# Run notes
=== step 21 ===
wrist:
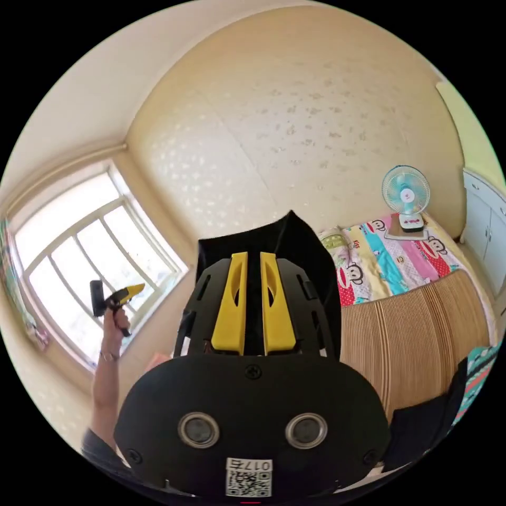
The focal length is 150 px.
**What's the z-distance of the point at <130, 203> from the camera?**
151 cm

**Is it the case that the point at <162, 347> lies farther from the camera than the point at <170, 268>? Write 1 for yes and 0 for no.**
0

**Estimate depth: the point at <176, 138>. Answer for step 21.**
114 cm

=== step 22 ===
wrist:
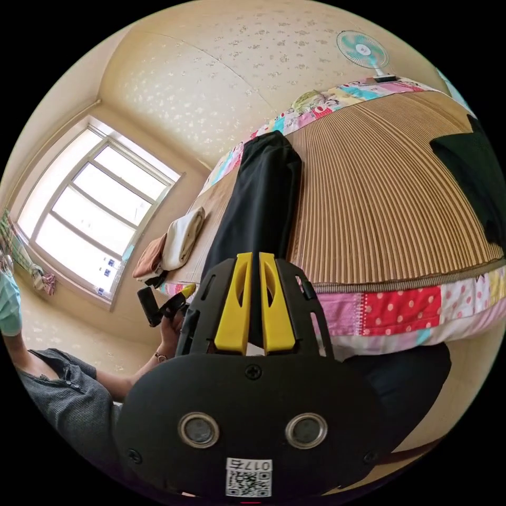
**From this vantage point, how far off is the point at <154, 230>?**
141 cm

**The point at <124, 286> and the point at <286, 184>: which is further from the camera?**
The point at <124, 286>

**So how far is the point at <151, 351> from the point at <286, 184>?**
190 cm

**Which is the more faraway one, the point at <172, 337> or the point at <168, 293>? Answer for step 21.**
The point at <168, 293>

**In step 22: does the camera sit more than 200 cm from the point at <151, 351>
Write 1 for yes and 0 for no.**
0

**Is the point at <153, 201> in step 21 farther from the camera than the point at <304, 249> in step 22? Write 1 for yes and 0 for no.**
1

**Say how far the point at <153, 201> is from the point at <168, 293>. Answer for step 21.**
125 cm

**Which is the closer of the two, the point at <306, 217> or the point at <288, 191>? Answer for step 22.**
The point at <306, 217>

